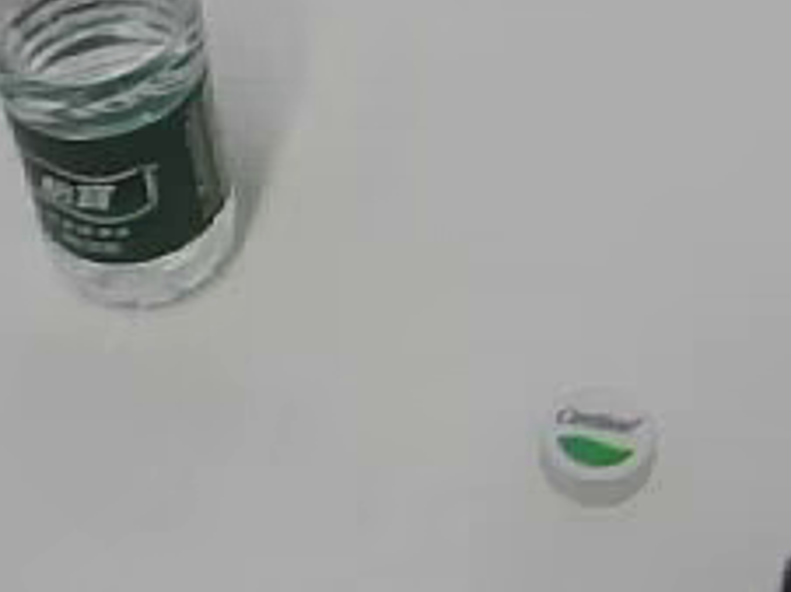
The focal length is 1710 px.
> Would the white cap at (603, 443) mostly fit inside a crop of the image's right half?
yes
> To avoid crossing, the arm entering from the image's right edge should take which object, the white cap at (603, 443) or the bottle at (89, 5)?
the white cap
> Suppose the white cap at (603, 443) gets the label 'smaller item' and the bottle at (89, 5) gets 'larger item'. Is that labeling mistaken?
no
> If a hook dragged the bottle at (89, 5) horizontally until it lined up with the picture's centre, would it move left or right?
right
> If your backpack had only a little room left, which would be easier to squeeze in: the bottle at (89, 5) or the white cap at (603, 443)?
the white cap
